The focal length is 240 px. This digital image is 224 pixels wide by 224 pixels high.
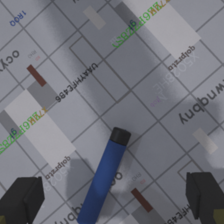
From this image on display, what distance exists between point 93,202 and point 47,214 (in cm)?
5.3

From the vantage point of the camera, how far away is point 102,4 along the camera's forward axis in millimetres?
225

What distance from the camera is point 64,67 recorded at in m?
0.23

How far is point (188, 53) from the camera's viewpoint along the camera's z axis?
20.9cm

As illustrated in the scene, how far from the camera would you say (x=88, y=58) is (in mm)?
226

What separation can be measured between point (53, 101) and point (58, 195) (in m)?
0.09

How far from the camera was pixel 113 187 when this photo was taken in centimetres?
21.8

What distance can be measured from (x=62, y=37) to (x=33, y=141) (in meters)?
0.10

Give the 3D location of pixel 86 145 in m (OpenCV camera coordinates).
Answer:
(-0.023, 0.031, 0.223)

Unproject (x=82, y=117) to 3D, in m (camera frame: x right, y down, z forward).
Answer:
(-0.027, 0.005, 0.225)

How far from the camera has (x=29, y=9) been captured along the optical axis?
23.7 centimetres

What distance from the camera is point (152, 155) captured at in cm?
21.2

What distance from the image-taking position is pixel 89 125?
8.80 inches

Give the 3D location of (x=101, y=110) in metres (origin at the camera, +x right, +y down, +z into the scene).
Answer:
(-0.009, -0.002, 0.222)

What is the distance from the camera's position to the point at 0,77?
0.24 meters
